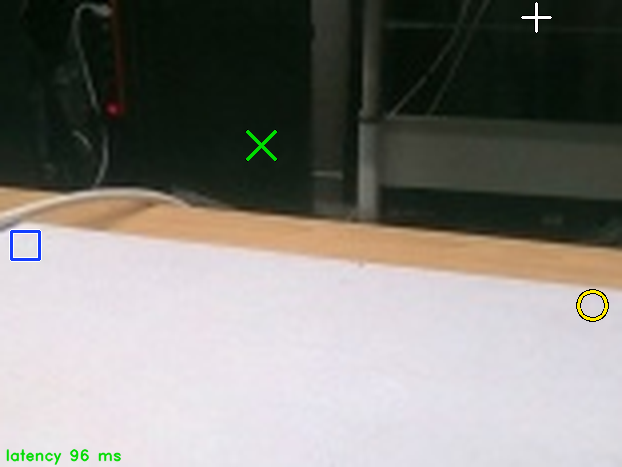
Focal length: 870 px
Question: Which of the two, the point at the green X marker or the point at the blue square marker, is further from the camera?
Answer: the point at the green X marker

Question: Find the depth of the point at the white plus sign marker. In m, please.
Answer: about 2.17m

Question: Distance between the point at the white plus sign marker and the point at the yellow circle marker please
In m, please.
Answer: about 1.92m

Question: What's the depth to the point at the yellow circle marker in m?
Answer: about 0.39m

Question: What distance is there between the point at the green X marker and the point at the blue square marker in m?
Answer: about 1.66m

